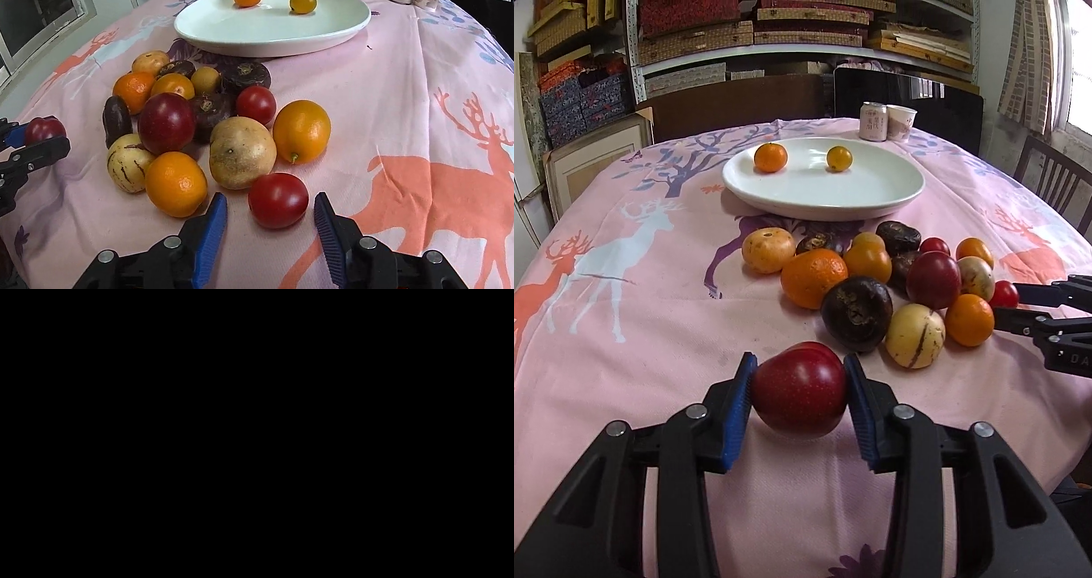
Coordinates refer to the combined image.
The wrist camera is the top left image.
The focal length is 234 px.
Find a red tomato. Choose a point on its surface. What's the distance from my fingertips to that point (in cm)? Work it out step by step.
Where the fingertips would meet: pixel (273, 204), depth ~ 12.9 cm
Red tomato: pixel (277, 200), depth ~ 10.9 cm
Ahead = object depth - fingertip depth = 10.9 - 12.9 = -2.0 cm
Right of the fingertips ~ 0.2 cm
Down from the fingertips ~ -0.7 cm
Distance = sqrt(ahead**2 + right**2 + down**2) = sqrt((-2.0)**2 + 0.2**2 + (-0.7)**2) = 2.1 cm
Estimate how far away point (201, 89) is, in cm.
18.7
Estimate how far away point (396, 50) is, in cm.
24.0
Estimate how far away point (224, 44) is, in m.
0.196
